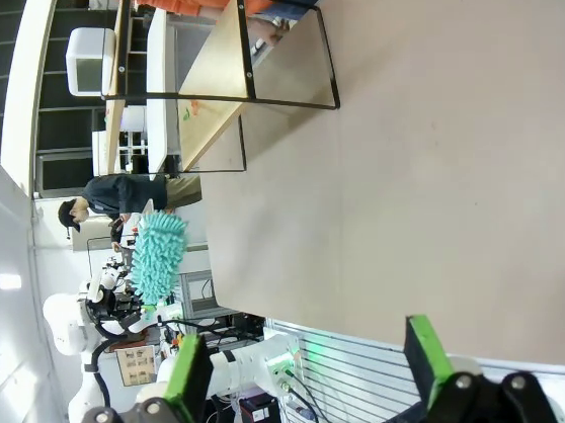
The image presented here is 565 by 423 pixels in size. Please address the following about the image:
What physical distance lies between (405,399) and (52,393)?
5.915 metres

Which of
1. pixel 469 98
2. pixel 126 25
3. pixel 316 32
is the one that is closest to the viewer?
pixel 469 98

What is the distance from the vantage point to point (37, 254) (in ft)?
15.718

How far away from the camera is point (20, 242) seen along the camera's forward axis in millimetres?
4123

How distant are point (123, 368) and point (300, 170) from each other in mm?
3055

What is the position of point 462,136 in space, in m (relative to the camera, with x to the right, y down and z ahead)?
(0.206, -0.088, 0.379)

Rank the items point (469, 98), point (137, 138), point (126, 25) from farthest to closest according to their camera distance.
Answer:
point (137, 138) > point (126, 25) > point (469, 98)

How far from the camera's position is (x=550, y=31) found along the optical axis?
261mm

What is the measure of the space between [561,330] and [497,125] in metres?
0.226

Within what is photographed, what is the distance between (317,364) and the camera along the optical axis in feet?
3.128

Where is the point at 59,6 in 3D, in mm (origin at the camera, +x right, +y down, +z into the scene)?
(-3818, -3490, 4680)

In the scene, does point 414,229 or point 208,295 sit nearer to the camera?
point 414,229

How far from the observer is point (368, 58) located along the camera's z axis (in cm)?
50.3

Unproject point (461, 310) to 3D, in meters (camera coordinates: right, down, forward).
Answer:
(0.216, 0.119, 0.394)

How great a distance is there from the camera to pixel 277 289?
812 millimetres

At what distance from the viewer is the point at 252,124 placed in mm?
866

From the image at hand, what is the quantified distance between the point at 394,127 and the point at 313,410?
0.841m

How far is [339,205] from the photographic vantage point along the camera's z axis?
0.594m

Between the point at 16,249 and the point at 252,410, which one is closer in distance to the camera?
the point at 252,410

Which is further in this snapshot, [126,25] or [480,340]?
[126,25]

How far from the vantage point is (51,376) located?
455.6cm

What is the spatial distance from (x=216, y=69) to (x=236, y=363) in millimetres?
802

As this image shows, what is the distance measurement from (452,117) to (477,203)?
0.106 m
